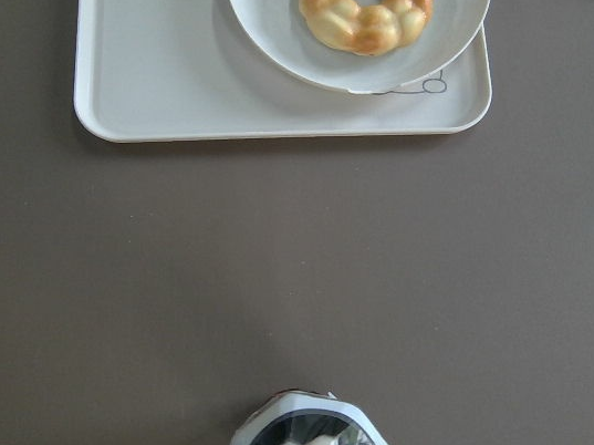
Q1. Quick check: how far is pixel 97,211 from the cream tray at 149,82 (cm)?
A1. ~11 cm

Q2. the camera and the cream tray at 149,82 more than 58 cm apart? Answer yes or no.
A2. no

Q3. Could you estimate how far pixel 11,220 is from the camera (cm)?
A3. ~36 cm

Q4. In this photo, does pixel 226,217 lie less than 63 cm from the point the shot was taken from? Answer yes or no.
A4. yes

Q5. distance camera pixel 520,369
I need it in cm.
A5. ~36 cm

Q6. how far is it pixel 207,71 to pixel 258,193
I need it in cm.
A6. ~10 cm

